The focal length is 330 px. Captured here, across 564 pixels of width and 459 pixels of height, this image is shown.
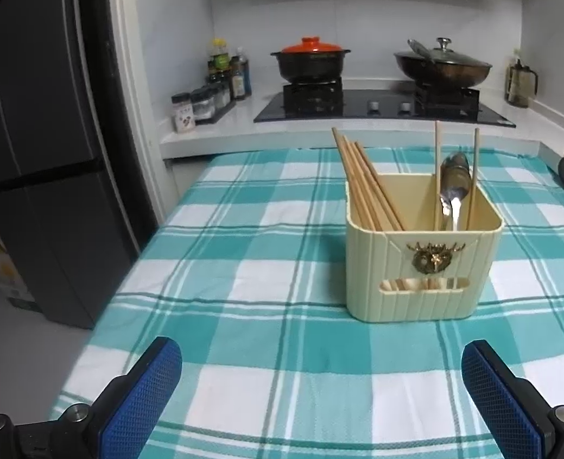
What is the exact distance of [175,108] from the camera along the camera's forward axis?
34.05 inches

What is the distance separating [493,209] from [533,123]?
842 mm

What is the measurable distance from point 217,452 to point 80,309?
1.33m

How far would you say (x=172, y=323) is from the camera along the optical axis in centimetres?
39.2

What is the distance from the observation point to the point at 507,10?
2.975 feet

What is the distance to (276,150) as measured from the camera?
32.59 inches

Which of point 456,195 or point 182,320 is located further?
point 182,320

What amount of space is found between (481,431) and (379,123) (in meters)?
0.74

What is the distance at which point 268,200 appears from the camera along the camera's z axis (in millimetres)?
626

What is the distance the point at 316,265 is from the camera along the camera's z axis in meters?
0.45

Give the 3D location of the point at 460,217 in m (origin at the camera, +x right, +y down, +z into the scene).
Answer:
(0.213, -0.017, 0.363)

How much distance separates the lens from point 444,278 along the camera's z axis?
308mm

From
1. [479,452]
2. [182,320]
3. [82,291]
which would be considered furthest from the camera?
[82,291]

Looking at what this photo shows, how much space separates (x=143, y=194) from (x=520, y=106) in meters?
1.36

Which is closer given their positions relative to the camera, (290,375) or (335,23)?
(290,375)

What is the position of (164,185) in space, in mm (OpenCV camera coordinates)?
(-331, -124, 895)

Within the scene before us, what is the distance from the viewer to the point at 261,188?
67.7 centimetres

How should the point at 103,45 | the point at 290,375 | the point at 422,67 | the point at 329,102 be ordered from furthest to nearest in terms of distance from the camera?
1. the point at 329,102
2. the point at 422,67
3. the point at 103,45
4. the point at 290,375

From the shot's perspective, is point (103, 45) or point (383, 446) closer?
point (383, 446)

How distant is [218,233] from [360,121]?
50.1 cm

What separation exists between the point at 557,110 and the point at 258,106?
105.0cm

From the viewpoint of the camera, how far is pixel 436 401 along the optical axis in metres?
0.26

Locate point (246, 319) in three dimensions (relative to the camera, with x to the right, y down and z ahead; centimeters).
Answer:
(-4.4, 10.6, 38.8)
